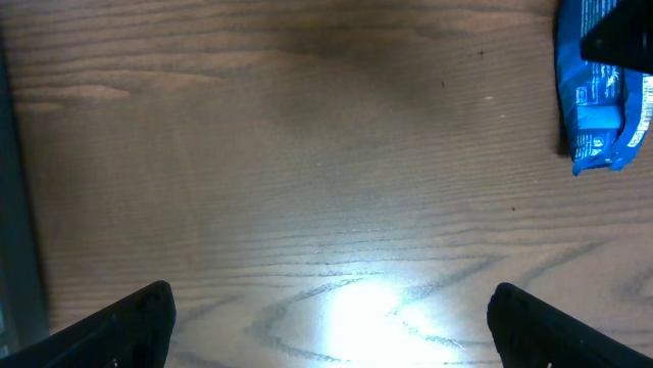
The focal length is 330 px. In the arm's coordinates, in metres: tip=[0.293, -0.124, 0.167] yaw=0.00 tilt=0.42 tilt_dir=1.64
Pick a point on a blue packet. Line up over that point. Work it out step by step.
Blue packet: pixel (604, 91)
Where the gripper would land: (334, 218)
Error right in the picture ≈ 0.193 m
Error up in the picture ≈ 0.098 m
Picture right, in the arm's axes = (cos(yaw), sin(yaw)) = (cos(0.00), sin(0.00)) = (1.000, 0.000)
Picture up, in the arm's axes = (-sin(yaw), cos(yaw)) = (0.000, 1.000)
Move = error right × picture right + error up × picture up = 0.193 × (1.000, 0.000) + 0.098 × (0.000, 1.000) = (0.193, 0.098) m
Target = tip + move = (0.293, -0.124) + (0.193, 0.098) = (0.486, -0.026) m
Distance to move = √(0.193² + 0.098²) = 0.216 m
Already lined up (within 0.02 m)? 0.216 ≥ 0.02, so no
